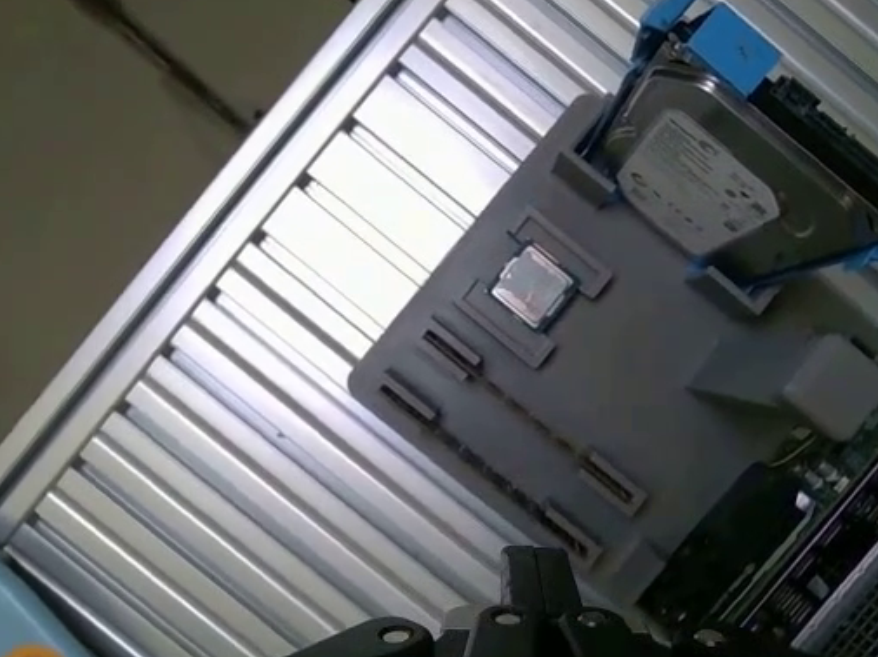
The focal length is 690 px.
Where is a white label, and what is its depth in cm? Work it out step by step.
Location: (680, 176)
Edge pixels: (640, 142), (745, 236)
Span in the image = √((745 - 640)² + (236 - 142)²) = 141 px
Physical span ≈ 6.0 cm
Depth = focal length × physical span / span in the image = 690 × 6.0 / 141 = 29.4 cm
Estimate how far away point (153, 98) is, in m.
1.095
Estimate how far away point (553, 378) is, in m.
0.367
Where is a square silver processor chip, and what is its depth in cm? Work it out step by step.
Location: (532, 287)
Edge pixels: (506, 264), (559, 307)
Span in the image = √((559 - 506)² + (307 - 264)²) = 68 px
Physical span ≈ 3.5 cm
Depth = focal length × physical span / span in the image = 690 × 3.5 / 68 = 35.5 cm
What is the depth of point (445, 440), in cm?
36.5
